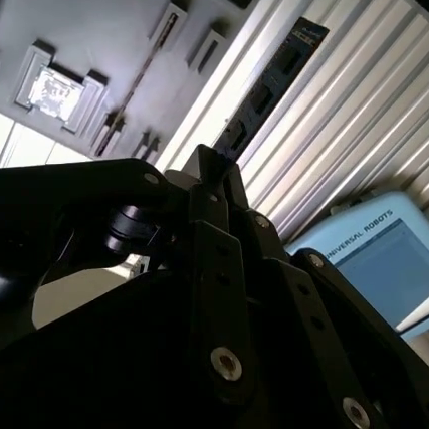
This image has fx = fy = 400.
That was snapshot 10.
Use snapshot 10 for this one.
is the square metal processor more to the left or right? left
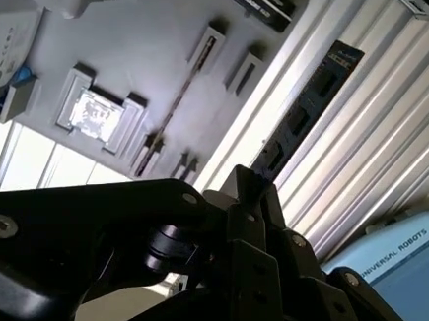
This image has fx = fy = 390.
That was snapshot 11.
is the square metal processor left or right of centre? left
